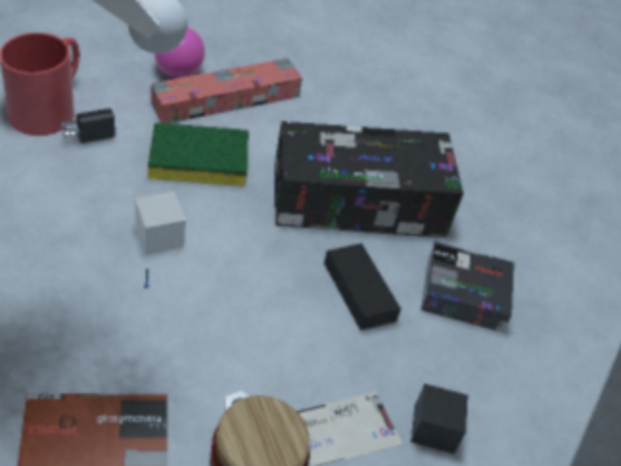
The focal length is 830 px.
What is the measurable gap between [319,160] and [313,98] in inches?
8.10

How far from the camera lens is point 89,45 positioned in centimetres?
108.9

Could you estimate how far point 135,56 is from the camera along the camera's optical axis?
1085mm

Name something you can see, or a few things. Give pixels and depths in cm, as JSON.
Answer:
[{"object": "cube", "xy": [439, 419], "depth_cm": 74.4}, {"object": "plug", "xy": [92, 125], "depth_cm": 93.8}, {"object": "block", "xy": [361, 286], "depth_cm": 84.7}]

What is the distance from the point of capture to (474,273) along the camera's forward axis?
0.874 m

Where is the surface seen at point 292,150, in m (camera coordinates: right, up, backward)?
(-0.020, 0.089, -0.897)

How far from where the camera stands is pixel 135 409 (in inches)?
28.51

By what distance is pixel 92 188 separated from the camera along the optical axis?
912mm

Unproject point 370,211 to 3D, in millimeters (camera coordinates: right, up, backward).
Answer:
(62, 23, -905)

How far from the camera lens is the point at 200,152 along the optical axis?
939 millimetres

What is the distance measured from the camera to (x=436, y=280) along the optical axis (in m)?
0.860

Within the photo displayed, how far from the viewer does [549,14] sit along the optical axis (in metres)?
1.283
